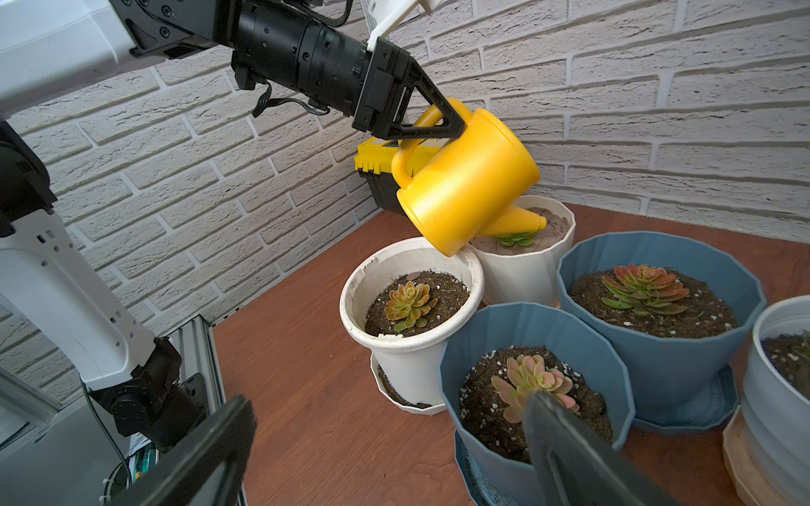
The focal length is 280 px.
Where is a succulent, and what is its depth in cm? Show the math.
Pixel: (527, 373)
Endpoints: (498, 392), (570, 379)
Apparent size = √((570 − 498)² + (392 − 379)²) = 73 px
Actual size ≈ 6.2 cm
Distance = focal length × actual size / apparent size = 280 × 6.2 / 73 = 23.8 cm
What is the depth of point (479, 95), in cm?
63.0
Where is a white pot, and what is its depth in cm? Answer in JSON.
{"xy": [409, 357], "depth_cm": 28.4}
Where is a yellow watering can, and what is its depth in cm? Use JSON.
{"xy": [457, 199], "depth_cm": 27.7}
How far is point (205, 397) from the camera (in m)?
0.484
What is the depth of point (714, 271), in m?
0.263
